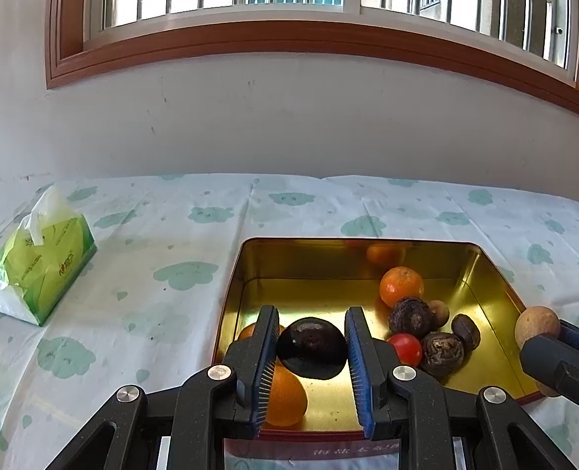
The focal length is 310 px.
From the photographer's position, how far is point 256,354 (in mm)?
90

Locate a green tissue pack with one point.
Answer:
[42, 264]

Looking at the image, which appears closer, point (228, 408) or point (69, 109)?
point (228, 408)

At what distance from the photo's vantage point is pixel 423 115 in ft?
1.86

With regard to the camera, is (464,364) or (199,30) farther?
(199,30)

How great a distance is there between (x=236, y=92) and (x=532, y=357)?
628mm

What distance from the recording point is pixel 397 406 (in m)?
0.07

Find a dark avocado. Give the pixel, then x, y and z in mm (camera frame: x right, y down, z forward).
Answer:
[312, 348], at (8, 40, 102)

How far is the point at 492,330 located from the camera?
0.23m

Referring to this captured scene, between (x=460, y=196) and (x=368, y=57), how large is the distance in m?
0.32

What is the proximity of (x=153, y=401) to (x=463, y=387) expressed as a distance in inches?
8.69

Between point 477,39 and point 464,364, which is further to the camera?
point 477,39

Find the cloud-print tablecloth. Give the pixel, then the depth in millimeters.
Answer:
(134, 296), 272 millimeters

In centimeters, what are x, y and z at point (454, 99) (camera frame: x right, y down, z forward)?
(34.9, -29.3, 54.0)

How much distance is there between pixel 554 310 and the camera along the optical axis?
241mm

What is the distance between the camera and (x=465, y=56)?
1.570 feet

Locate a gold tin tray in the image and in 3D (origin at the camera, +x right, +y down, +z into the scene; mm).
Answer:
(492,281), at (190, 44, 239)

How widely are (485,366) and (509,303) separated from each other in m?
0.06

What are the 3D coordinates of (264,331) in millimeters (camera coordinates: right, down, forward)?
(-9, 34, 103)

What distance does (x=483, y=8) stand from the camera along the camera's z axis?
0.57 meters

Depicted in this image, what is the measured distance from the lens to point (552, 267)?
0.30 metres

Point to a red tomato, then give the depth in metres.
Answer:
[405,348], 0.197 metres
